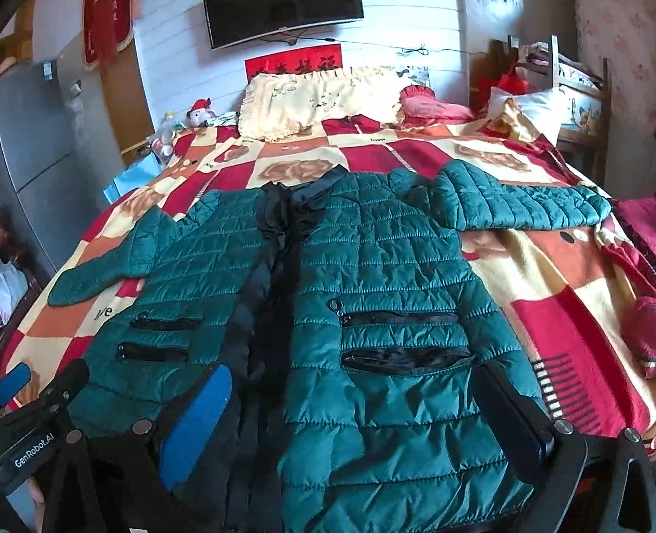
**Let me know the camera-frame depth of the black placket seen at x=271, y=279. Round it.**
13 inches

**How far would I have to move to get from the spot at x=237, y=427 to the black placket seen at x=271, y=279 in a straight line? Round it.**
7 inches

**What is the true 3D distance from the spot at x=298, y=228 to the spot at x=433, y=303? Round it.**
9 inches

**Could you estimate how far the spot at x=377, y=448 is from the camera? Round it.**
7 inches

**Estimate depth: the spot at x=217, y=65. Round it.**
46 inches

